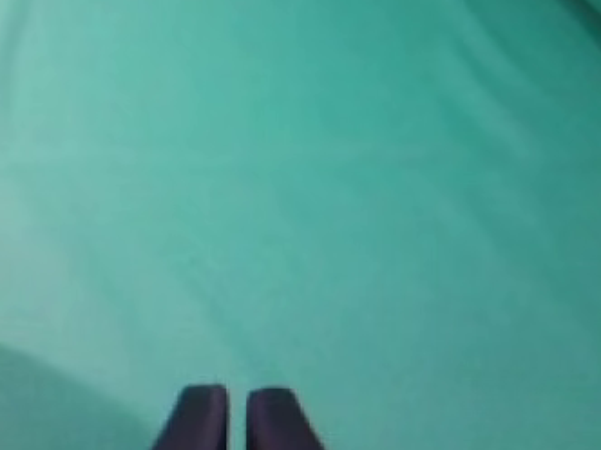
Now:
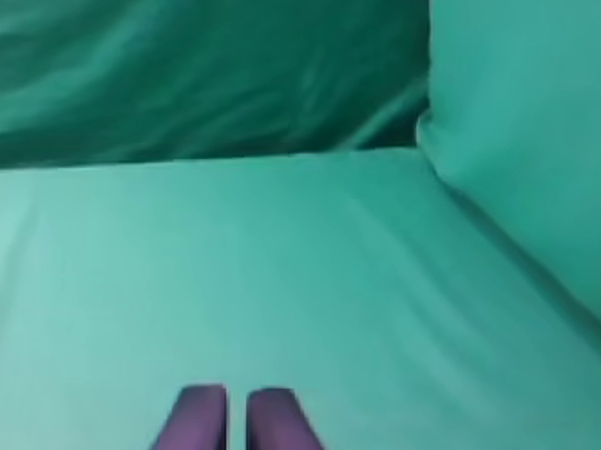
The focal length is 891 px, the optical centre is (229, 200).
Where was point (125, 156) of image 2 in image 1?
out of view
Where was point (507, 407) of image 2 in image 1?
[547, 150]
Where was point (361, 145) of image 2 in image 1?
out of view
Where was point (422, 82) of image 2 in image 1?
out of view
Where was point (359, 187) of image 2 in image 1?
out of view
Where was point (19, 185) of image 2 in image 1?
out of view
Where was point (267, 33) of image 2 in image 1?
out of view
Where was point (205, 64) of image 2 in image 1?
out of view
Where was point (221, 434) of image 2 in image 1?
on the gripper
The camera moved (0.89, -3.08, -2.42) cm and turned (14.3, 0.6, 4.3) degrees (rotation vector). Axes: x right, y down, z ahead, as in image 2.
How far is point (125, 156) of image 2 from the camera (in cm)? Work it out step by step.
In image 1: out of view, so can't triangulate
Depth ~ 76.6 cm
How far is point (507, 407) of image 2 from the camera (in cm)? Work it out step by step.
In image 1: (547, 150)
Lens distortion: small
Without the rotation = (547, 150) rotated by (-14.3, -0.6, -4.3) degrees = (545, 350)
Shift in y = 350 - 407 = -57 px
Pixels from centre = 350 - 200 = 150 px
Depth = (focal length * move down - pixels from centre * move ahead) / shift = (891 * (-3.08) - 150 * (-2.42)) / (-57) = (-2744.28 - (-363)) / (-57) = -2381.28 / (-57) = 41.8 cm
